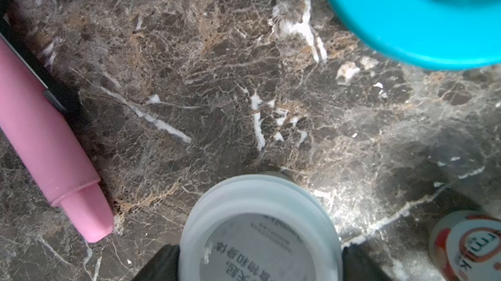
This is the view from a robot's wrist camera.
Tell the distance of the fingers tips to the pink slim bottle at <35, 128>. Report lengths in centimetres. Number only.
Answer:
17.6
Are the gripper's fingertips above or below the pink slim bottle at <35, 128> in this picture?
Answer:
below
